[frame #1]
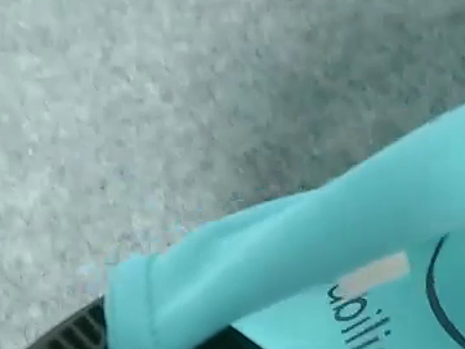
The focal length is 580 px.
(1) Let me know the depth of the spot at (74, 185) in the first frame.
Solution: Roughly 28.7 cm.
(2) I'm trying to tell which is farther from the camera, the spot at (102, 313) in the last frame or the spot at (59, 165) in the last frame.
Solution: That's the spot at (59, 165) in the last frame.
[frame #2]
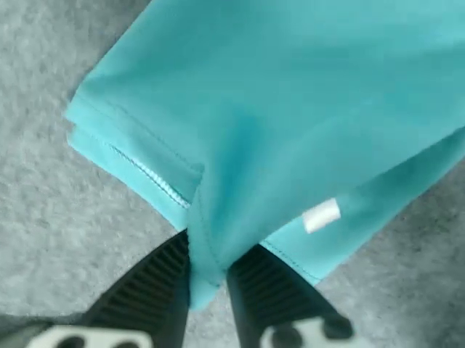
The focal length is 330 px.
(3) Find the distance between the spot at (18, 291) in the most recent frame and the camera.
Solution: Somewhere near 21.1 cm.
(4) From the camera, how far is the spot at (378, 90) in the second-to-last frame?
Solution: Maybe 26.8 cm.
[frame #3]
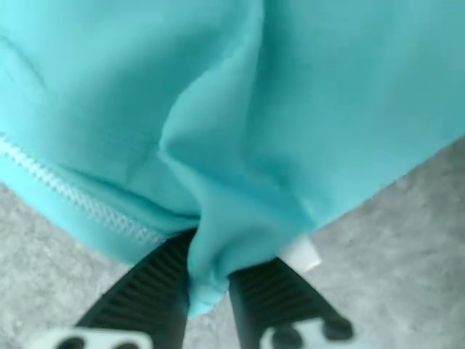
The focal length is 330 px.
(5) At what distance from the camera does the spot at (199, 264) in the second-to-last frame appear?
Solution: It's 11.4 cm away.
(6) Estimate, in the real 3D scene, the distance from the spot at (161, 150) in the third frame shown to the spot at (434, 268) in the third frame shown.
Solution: Somewhere around 11.4 cm.
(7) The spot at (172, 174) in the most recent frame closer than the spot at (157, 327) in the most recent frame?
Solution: No.
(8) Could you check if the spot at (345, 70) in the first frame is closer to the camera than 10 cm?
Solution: No.
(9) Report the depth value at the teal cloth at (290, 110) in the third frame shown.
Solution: It's about 10.9 cm away.
